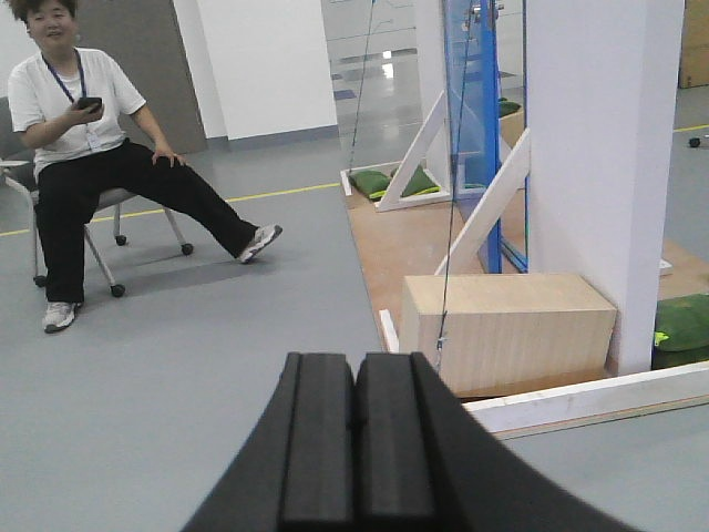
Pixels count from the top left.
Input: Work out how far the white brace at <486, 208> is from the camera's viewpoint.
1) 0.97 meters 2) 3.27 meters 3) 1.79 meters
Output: 3
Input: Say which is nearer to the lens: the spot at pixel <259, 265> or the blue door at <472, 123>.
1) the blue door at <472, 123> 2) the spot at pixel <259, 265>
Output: 1
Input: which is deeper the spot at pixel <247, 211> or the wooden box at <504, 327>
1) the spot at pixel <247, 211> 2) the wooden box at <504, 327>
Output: 1
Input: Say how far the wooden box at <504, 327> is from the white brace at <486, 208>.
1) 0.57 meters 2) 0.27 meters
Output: 1
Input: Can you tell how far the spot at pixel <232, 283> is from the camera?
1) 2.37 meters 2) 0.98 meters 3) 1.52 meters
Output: 1
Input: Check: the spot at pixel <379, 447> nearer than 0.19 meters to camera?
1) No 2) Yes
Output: 2
